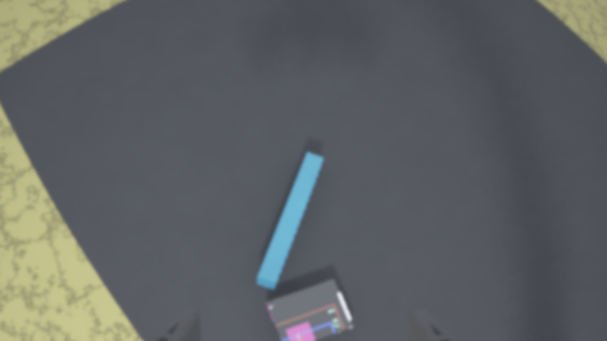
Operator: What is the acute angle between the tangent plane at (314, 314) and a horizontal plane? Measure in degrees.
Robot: 0°
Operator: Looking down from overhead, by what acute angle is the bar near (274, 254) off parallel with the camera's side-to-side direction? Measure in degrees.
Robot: 71°
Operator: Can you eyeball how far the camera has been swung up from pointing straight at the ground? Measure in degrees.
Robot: 29°
